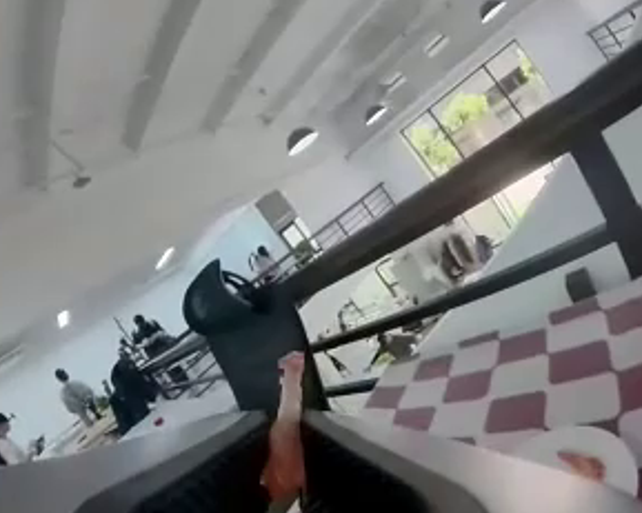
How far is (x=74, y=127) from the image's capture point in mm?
3138

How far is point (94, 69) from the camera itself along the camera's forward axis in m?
2.693

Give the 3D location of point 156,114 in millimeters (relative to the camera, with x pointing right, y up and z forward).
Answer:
(-2219, 1948, 4036)

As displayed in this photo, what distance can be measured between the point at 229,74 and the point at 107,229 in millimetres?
2840

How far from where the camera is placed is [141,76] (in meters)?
3.312

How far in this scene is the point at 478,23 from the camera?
491.5cm

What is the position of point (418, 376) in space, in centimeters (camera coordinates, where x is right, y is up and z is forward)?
(19.4, -23.6, 63.9)

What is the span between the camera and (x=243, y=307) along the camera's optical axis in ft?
2.534

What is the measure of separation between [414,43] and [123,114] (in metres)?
5.154

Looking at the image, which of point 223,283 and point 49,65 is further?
point 49,65

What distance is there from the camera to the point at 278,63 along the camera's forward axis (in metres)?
4.671

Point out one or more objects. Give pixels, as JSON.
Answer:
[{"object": "pink shrimp", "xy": [283, 431]}]

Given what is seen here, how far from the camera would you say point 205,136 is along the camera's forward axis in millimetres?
5125

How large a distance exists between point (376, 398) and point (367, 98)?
6.512m

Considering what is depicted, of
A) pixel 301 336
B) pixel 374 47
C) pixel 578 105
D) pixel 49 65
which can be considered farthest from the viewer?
pixel 374 47

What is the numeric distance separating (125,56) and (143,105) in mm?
907

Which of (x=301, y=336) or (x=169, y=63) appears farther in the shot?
(x=169, y=63)

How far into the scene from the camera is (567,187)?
1620 mm
